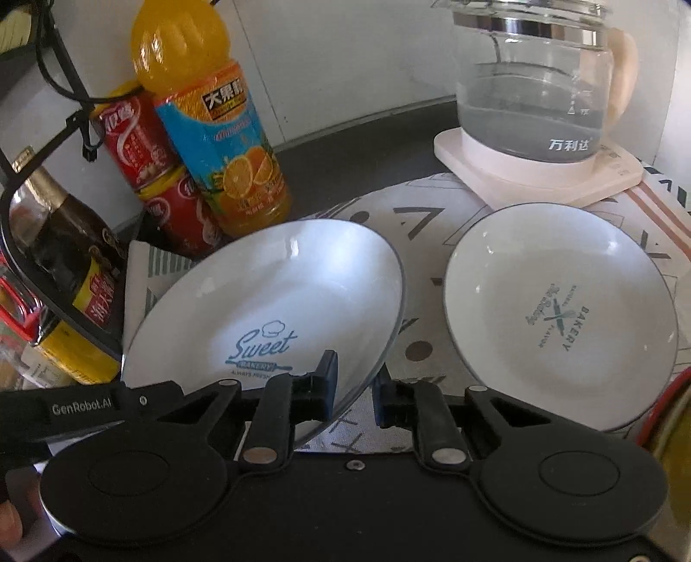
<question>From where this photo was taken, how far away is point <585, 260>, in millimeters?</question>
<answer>Estimated at 205mm.</answer>
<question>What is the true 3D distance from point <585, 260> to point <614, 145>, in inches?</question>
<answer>About 8.2in.</answer>
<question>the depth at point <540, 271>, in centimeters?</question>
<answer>About 21.6cm.</answer>
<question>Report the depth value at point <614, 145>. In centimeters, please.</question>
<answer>I'd say 26.5cm.</answer>
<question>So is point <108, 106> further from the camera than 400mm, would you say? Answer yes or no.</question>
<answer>No</answer>
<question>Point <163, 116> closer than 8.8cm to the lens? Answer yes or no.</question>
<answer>No</answer>
